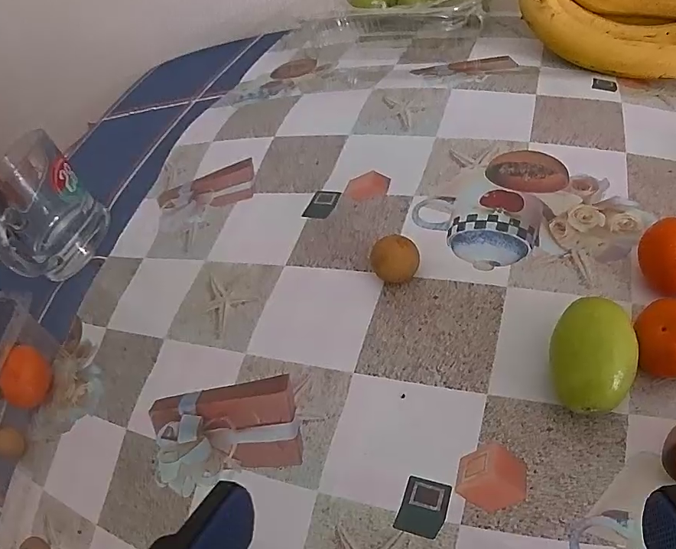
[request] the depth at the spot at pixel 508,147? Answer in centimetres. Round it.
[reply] approx. 30 cm
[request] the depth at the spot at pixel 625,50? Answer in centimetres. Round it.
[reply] approx. 31 cm
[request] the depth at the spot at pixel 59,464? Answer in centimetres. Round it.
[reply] approx. 26 cm
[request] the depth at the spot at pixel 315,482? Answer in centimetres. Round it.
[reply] approx. 20 cm
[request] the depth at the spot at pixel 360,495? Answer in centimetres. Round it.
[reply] approx. 19 cm
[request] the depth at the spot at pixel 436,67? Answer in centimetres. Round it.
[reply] approx. 40 cm
